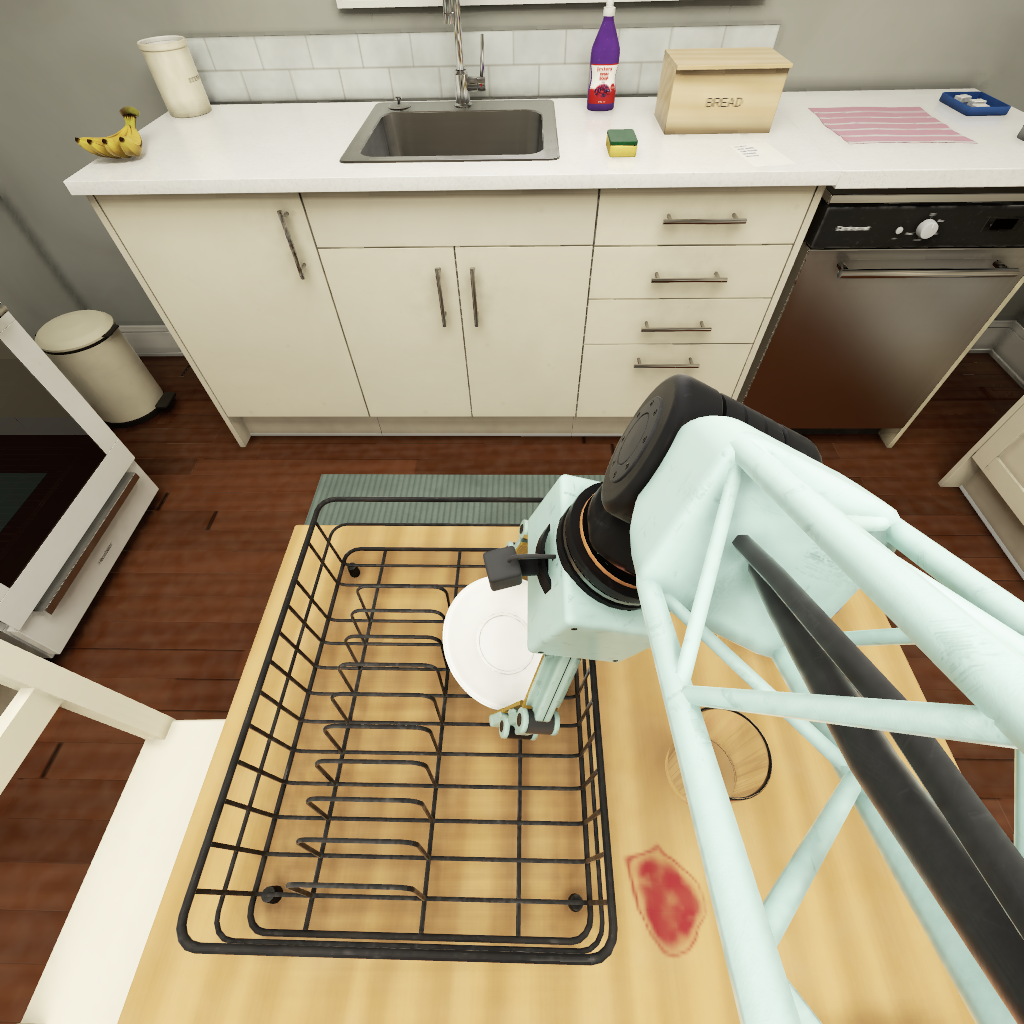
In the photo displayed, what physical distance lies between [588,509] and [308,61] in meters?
1.89

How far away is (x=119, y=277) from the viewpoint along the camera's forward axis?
2.04 meters

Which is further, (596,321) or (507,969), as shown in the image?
(596,321)

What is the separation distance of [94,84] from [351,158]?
1.05 m

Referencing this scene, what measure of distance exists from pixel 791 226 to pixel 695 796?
153.9cm

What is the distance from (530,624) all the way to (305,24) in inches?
75.34

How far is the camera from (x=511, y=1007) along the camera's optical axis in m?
0.42

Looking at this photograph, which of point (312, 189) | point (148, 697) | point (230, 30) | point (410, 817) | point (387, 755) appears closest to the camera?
point (410, 817)

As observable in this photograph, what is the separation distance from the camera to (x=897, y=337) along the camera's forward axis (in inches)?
58.54

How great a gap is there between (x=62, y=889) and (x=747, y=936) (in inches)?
63.17

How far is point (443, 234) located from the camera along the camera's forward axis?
1297 millimetres

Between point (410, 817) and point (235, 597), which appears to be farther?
point (235, 597)

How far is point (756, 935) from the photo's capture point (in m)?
0.09

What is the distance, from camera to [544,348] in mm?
1555

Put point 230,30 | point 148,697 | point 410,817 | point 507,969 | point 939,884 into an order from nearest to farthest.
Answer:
point 939,884 → point 507,969 → point 410,817 → point 148,697 → point 230,30

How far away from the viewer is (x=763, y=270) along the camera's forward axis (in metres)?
1.35

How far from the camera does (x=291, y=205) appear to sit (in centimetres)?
125.1

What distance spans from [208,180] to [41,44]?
0.96m

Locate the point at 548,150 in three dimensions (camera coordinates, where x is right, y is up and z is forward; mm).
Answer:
(90, 893, 1243)

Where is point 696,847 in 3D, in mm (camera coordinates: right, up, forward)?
(180, -327, 490)

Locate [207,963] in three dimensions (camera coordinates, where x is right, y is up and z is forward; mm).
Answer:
(-269, -399, 445)

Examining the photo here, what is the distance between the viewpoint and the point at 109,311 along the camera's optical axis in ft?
7.07

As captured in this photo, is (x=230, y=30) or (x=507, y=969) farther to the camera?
(x=230, y=30)
